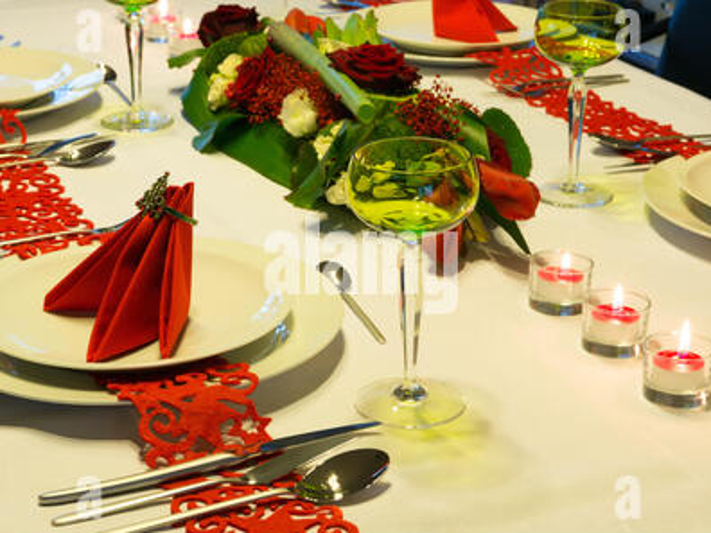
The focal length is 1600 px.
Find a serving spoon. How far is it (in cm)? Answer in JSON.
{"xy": [306, 489], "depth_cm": 91.7}
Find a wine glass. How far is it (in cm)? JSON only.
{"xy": [412, 212], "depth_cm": 94.6}
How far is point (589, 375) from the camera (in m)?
1.056
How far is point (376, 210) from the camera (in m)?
0.958
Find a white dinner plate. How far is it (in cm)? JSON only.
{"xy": [67, 338], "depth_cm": 103.6}
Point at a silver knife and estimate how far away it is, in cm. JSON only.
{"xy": [193, 465], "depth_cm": 93.2}
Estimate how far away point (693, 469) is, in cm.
95.4
